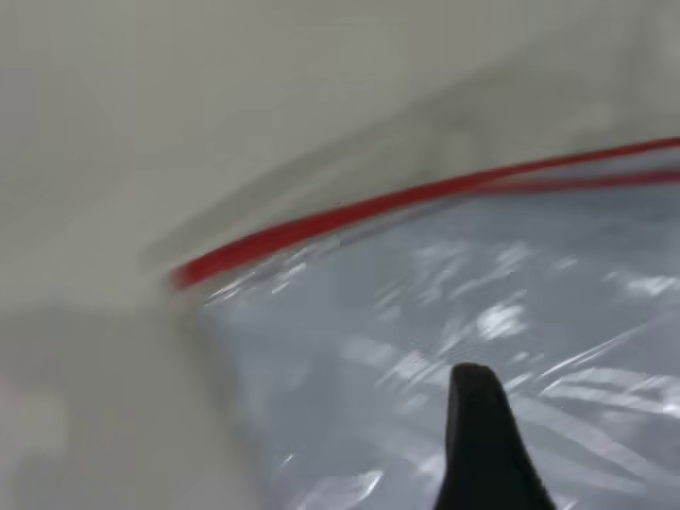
1. Find the distance between the point at (x=57, y=383) and the point at (x=329, y=158). I need it in cm. Tell me briefly.
About 16.3 centimetres, straight-line.
2. How much distance separates the camera from the point at (x=662, y=142) in cm? Tell me briefly.
About 38.2 centimetres.
3. Distance of the point at (x=307, y=69) from the lens in cm? Tell me briefly.
That's 33.3 centimetres.
4. From the camera's point of view, is the point at (x=648, y=298) more than 59 centimetres away? Yes or no?
no
5. Is the point at (x=102, y=277) less than 71 centimetres away from where the picture was taken? Yes or no?
yes
